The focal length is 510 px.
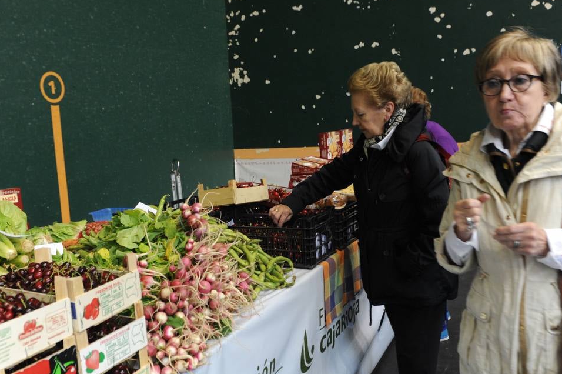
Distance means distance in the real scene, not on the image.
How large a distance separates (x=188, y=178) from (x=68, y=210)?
2.00m

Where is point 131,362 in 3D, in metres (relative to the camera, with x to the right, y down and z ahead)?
(-0.42, 0.50, 1.44)

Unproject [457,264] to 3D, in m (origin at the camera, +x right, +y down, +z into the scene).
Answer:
(0.57, 0.25, 1.67)

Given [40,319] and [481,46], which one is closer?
[40,319]

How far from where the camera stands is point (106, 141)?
4.87m

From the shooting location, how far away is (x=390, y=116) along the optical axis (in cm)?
230

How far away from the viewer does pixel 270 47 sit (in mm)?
6900

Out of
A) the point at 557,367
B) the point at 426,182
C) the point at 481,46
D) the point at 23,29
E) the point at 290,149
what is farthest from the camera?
the point at 290,149

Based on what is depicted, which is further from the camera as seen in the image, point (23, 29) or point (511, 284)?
point (23, 29)

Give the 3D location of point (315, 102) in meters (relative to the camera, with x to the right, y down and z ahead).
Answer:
(0.46, -1.11, 6.75)

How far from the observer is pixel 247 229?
2.61m

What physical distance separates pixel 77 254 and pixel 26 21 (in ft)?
9.34

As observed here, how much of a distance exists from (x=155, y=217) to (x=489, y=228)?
132 cm

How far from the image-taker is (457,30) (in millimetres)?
6038

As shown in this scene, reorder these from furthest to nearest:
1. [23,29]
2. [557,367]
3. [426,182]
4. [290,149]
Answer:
[290,149] → [23,29] → [426,182] → [557,367]

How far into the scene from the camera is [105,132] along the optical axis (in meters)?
4.86

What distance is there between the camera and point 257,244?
2397mm

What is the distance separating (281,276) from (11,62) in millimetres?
2960

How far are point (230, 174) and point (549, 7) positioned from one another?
4.37 m

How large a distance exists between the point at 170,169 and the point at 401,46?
3.14m

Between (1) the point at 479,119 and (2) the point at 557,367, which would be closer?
(2) the point at 557,367

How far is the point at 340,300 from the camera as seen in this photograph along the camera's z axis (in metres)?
2.79

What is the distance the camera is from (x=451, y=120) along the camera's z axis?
620 centimetres
